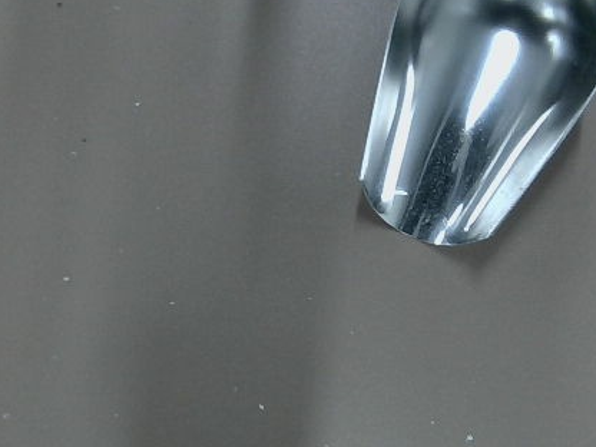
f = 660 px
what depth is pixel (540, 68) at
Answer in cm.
29.4
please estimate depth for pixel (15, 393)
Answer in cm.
33.4
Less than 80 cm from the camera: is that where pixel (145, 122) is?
Yes.
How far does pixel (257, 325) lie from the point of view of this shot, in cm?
32.4
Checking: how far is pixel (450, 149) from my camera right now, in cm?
30.2
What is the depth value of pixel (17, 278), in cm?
34.0
